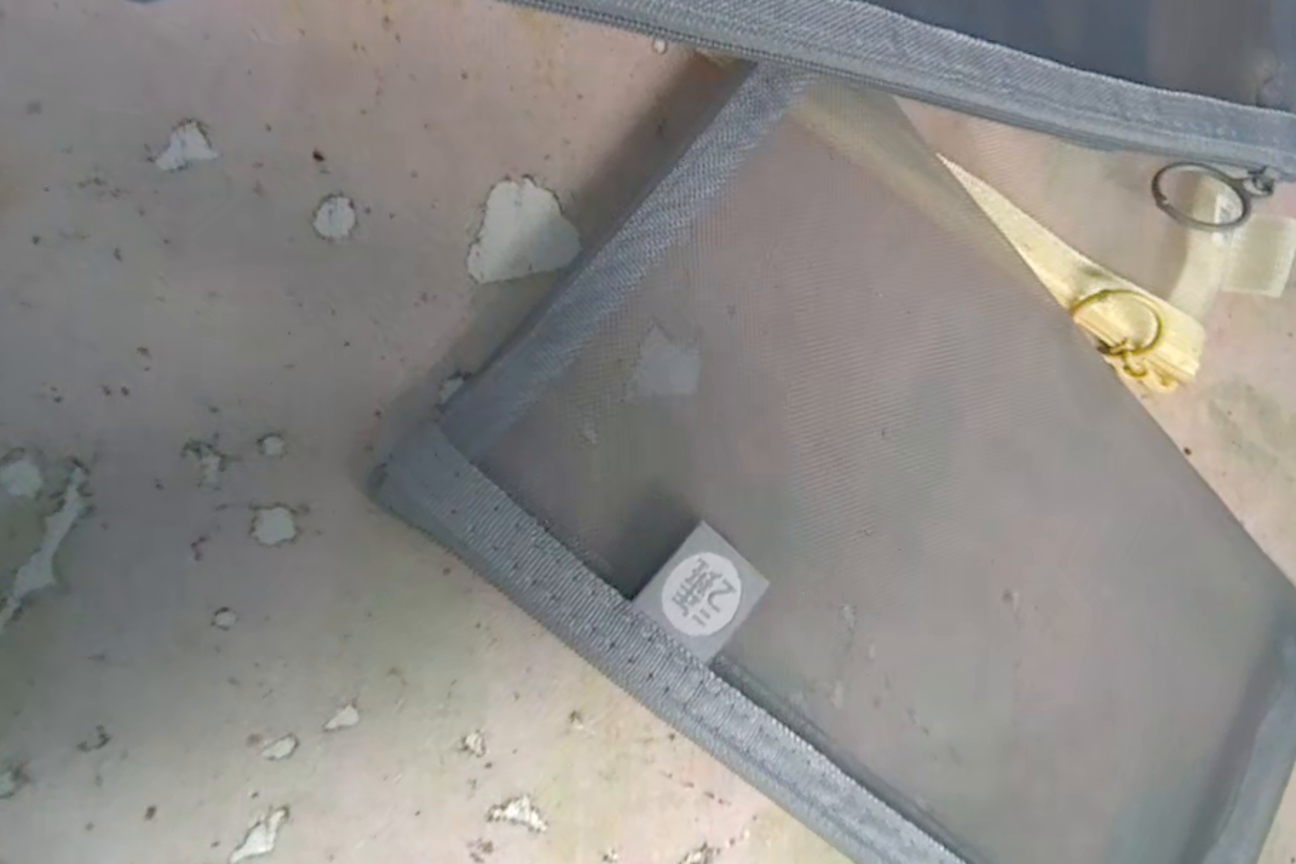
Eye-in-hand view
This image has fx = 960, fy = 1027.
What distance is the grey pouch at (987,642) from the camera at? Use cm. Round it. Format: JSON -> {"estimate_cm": 22}
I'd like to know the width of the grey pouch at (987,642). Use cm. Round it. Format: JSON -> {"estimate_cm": 13}
